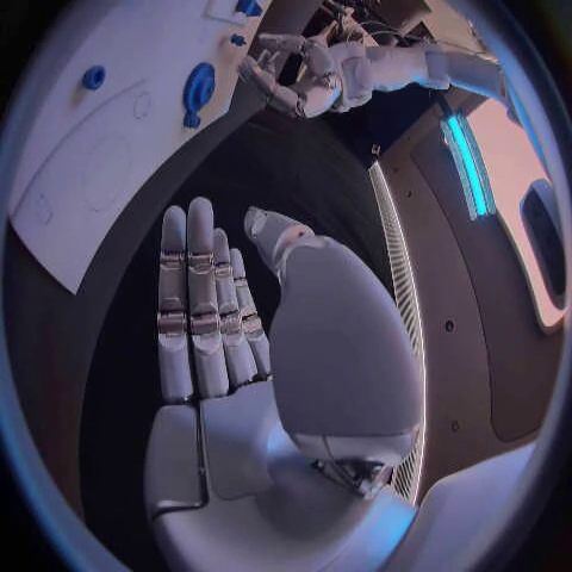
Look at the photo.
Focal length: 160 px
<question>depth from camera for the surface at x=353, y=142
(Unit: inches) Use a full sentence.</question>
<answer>In camera coordinates, the surface at x=353, y=142 has a depth of 84.0 inches.</answer>
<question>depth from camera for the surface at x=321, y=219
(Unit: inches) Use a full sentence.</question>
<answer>In camera coordinates, the surface at x=321, y=219 has a depth of 43.4 inches.</answer>
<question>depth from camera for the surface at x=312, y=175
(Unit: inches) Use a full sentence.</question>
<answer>In camera coordinates, the surface at x=312, y=175 has a depth of 47.2 inches.</answer>
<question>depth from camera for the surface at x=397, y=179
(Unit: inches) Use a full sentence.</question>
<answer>In camera coordinates, the surface at x=397, y=179 has a depth of 70.2 inches.</answer>
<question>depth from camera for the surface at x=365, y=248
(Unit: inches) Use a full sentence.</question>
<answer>In camera coordinates, the surface at x=365, y=248 has a depth of 55.2 inches.</answer>
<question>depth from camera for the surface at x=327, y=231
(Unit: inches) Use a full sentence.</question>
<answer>In camera coordinates, the surface at x=327, y=231 has a depth of 43.4 inches.</answer>
